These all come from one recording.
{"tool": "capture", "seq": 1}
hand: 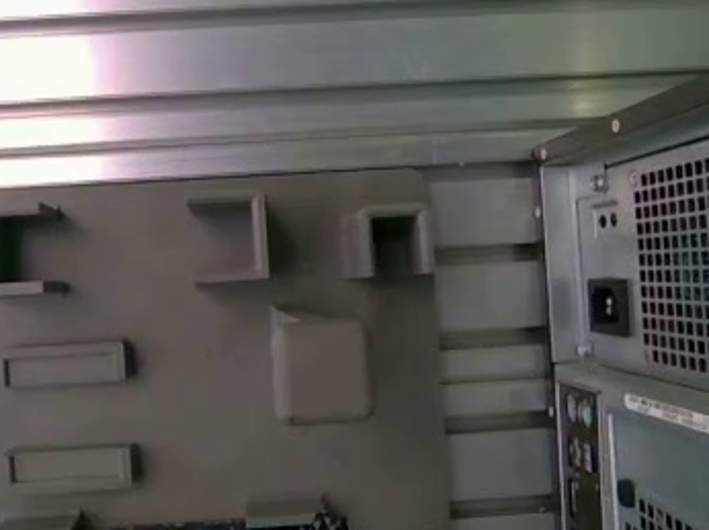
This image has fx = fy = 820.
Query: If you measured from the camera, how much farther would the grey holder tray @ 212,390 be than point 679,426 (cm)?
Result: 8.2
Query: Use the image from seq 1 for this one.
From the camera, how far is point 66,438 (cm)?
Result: 35.5
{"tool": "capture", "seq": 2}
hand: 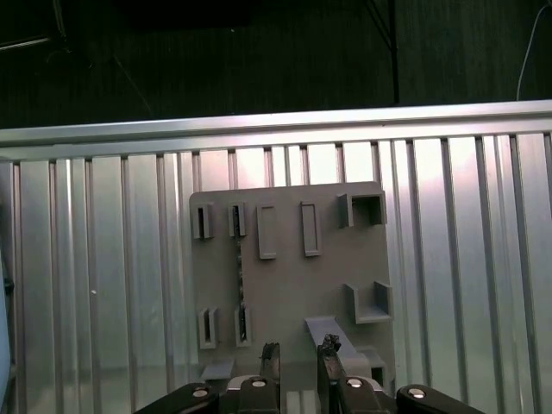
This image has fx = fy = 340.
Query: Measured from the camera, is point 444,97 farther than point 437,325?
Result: Yes.
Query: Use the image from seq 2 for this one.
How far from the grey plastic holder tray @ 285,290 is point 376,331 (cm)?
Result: 10.7
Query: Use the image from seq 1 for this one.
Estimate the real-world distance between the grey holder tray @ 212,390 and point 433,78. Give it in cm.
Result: 17.9
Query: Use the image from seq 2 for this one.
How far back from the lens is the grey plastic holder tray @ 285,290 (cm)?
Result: 36.3
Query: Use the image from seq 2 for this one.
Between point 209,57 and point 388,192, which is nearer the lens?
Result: point 388,192
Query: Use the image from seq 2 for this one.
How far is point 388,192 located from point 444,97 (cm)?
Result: 103.6
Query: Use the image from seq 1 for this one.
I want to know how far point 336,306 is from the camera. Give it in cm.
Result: 37.6
